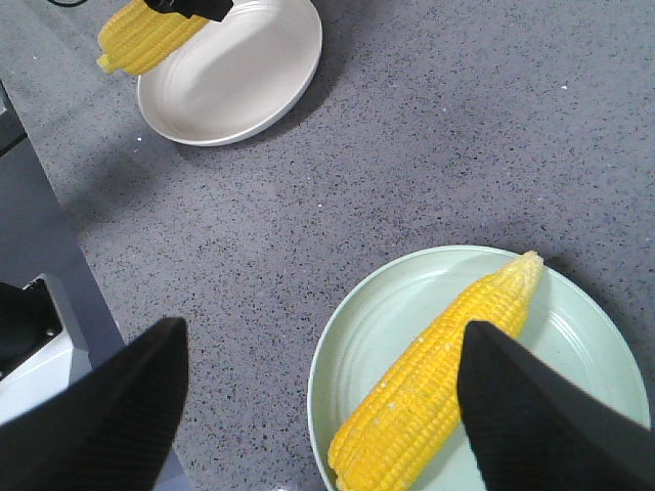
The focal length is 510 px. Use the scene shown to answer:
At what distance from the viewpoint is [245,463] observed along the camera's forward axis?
1.116 ft

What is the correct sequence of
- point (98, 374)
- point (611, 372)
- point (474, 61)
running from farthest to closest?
point (474, 61), point (611, 372), point (98, 374)

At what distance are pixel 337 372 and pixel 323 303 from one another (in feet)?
0.186

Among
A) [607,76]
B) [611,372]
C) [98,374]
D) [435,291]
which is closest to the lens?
[98,374]

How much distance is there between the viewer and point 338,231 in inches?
15.67

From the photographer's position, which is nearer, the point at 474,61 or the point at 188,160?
the point at 474,61

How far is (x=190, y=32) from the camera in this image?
0.429m

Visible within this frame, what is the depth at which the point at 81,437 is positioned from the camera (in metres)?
0.075

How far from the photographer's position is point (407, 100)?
434 mm

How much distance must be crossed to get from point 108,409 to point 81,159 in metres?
0.503

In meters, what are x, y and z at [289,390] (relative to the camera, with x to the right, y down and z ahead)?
(-0.028, 0.111, 0.353)

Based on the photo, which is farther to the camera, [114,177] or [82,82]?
[82,82]

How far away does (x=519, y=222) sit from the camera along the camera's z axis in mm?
359

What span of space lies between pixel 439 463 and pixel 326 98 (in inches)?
12.19

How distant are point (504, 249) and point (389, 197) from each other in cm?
9.4

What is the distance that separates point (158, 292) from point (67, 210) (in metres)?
0.151

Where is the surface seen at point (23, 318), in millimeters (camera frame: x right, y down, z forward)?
(-304, 87, 506)

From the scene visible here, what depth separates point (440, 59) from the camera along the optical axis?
1.454 feet

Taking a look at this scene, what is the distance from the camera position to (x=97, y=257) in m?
0.459

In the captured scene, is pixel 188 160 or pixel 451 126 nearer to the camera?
pixel 451 126

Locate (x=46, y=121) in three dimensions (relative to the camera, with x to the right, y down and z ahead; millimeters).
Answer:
(-314, -122, 566)

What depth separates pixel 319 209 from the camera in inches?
16.21

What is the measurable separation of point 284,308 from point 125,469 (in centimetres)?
29.6
